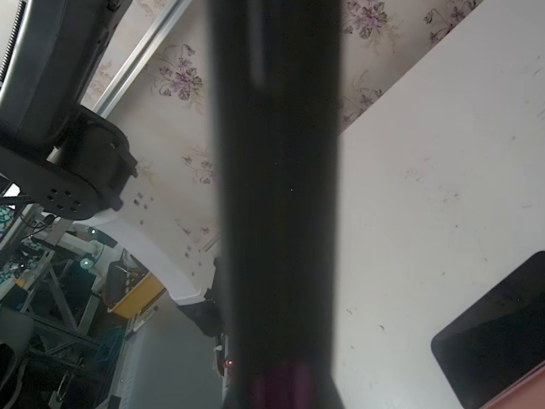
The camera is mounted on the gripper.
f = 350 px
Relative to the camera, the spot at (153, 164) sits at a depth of 80.1 cm.
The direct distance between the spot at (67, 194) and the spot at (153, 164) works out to 43.6 cm.
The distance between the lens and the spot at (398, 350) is 41.7 cm.
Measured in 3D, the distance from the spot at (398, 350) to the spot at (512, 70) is 37.6 cm.
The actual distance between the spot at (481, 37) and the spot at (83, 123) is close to 59.1 cm.
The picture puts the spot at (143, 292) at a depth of 98.6 cm.
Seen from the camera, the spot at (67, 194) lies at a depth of 37.5 cm.
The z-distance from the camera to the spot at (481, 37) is 54.4 cm.
